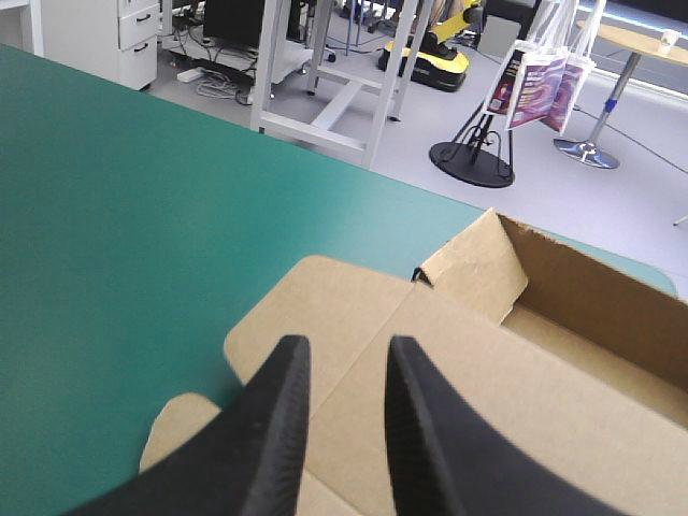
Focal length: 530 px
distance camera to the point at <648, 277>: 28.6 inches.
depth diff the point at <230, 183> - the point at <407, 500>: 23.9 inches.
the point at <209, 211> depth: 25.1 inches.
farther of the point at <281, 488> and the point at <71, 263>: The point at <71, 263>.
